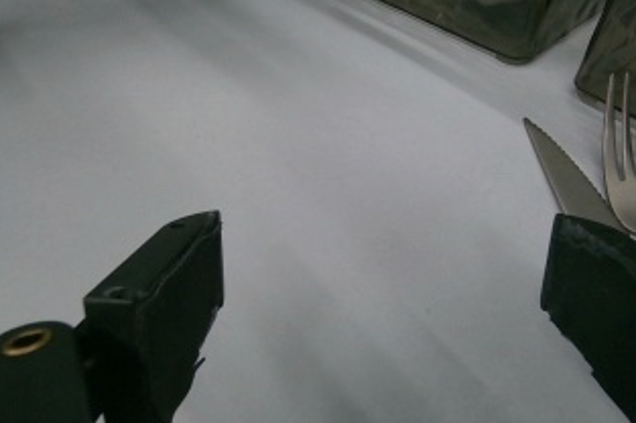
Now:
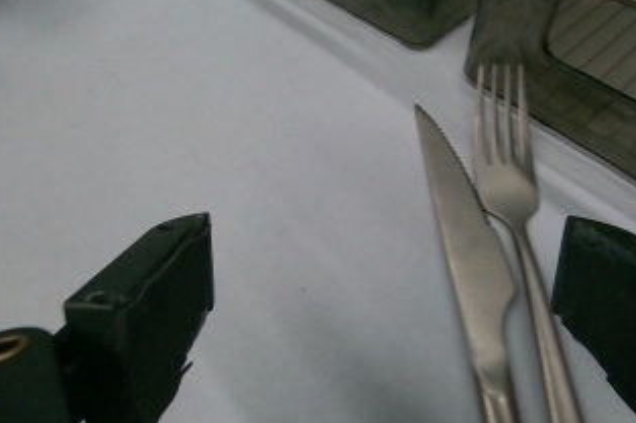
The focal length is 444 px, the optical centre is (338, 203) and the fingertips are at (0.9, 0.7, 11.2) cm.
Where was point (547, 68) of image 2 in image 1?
out of view
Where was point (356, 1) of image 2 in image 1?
[446, 16]
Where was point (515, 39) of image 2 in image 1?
out of view
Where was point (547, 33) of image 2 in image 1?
out of view
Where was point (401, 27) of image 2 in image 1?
[497, 42]
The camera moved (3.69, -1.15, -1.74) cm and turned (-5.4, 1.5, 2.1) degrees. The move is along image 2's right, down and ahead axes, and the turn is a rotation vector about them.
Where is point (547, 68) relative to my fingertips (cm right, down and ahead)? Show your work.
Same point in image 1: out of view, so can't triangulate
Depth by eye ≈ 16.8 cm
Right of the camera = (x - centre x) × depth / focal length = (547 - 338) × 16.8 / 444 = 7.9 cm
Down from the camera = (y - centre y) × depth / focal length = (68 - 203) × 16.8 / 444 = -5.1 cm
Offset = (right, down, depth) - fingertips = (7.9, -5.1, 16.8) - (0.9, 0.7, 11.2) = (7.0, -5.8, 5.6) cm
Between the fingers? no
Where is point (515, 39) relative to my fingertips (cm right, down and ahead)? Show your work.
Same point in image 1: out of view, so can't triangulate
Depth by eye ≈ 17.3 cm
Right of the camera = (x - centre x) × depth / focal length = (515 - 338) × 17.3 / 444 = 6.9 cm
Down from the camera = (y - centre y) × depth / focal length = (39 - 203) × 17.3 / 444 = -6.4 cm
Offset = (right, down, depth) - fingertips = (6.9, -6.4, 17.3) - (0.9, 0.7, 11.2) = (6.0, -7.1, 6.1) cm
Between the fingers? no
